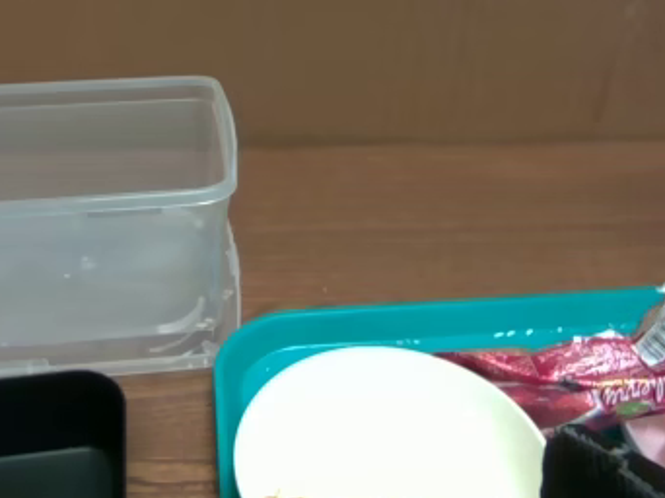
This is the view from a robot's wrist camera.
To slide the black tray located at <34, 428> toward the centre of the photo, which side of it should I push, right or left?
Left
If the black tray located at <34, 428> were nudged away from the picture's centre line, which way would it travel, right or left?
Left
